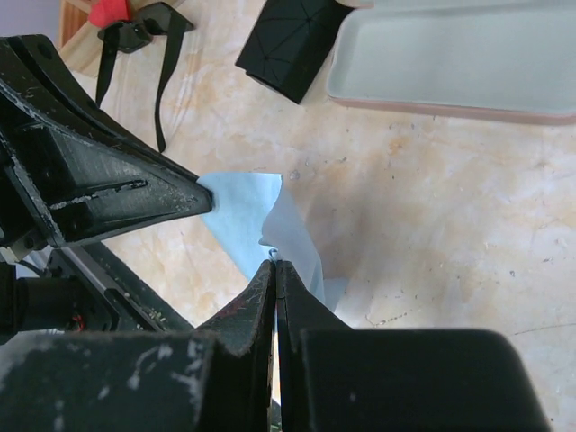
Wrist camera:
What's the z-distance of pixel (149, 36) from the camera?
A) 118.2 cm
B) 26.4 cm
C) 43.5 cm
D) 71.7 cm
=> C
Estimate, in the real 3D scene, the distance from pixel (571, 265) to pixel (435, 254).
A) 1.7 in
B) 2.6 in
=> B
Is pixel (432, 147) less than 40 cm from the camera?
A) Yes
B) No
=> A
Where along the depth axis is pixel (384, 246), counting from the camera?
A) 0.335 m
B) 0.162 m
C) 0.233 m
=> C
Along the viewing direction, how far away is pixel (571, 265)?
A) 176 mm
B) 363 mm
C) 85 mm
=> A
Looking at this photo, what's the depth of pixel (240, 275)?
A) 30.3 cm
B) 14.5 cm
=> A
